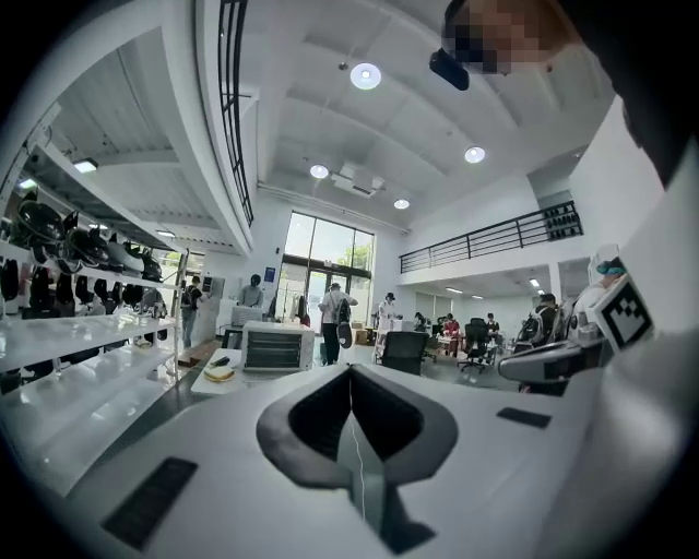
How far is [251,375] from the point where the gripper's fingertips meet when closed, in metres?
0.97

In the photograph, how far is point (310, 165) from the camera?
499.0cm

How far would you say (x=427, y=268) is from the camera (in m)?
5.59

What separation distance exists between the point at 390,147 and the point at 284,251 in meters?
4.78

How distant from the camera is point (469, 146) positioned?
10.687ft

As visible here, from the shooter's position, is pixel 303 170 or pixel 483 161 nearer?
pixel 483 161

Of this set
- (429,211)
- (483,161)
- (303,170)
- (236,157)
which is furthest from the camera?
(429,211)

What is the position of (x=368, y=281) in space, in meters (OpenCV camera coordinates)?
(0.825, -0.004, 6.631)

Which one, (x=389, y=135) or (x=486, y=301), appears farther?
(x=486, y=301)

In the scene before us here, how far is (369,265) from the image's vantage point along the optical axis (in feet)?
21.97

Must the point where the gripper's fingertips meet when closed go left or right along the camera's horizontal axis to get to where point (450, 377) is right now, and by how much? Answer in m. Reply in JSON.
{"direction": "right", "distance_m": 2.051}

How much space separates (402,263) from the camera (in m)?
6.92

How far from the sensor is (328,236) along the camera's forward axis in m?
6.20

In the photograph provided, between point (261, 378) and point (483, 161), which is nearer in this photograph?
point (261, 378)

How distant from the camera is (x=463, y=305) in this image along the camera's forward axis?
650.3 cm

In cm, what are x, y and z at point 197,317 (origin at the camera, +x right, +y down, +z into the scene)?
(-416.5, 99.3, 353.0)

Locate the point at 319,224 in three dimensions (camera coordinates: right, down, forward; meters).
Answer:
(-1.118, -2.213, 6.130)

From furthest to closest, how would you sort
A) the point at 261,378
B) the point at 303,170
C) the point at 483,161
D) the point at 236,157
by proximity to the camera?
the point at 303,170, the point at 483,161, the point at 236,157, the point at 261,378

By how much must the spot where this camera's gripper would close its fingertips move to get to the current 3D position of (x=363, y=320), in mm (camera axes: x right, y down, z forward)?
(570, 1479, 6170)

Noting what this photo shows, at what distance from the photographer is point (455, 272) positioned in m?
4.60

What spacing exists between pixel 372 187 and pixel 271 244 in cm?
393.5

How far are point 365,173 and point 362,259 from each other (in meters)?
3.23

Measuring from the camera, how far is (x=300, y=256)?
18.632 feet

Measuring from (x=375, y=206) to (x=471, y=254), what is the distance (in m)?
4.17

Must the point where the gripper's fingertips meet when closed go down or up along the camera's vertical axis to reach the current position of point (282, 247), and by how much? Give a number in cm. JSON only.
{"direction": "up", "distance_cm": 120.6}

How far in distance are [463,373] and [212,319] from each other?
6398 millimetres

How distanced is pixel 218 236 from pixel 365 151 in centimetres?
503.6
